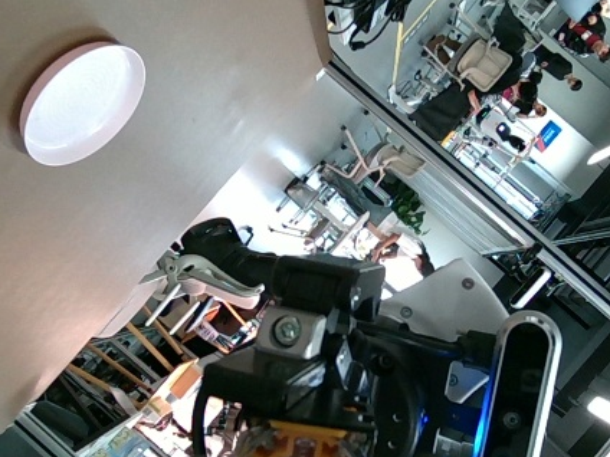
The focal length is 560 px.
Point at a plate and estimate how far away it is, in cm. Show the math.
Position in the image: (84, 98)
Edges: (30, 153), (132, 50)
Size in pixels = √((132 − 30)² + (153 − 50)²) = 145 px
True size ≈ 18.1 cm
Depth = focal length × true size ÷ size in pixels = 560 × 18.1 ÷ 145 = 69.9 cm
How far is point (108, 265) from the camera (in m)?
1.177
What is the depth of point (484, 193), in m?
1.296
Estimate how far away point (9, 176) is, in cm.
70.0
